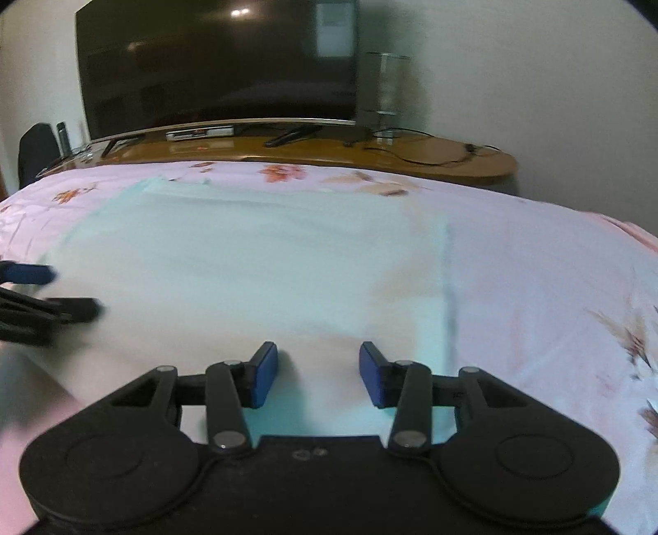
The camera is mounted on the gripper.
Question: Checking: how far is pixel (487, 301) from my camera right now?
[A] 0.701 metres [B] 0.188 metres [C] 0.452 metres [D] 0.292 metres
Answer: B

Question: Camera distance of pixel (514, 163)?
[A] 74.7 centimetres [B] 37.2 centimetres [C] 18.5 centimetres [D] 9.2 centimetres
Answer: A

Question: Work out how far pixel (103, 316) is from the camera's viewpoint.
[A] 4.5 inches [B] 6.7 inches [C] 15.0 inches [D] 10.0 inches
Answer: B

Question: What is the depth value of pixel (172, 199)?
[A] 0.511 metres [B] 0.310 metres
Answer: B

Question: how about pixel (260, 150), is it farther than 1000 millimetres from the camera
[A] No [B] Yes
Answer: A

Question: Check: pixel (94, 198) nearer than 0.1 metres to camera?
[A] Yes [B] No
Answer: B

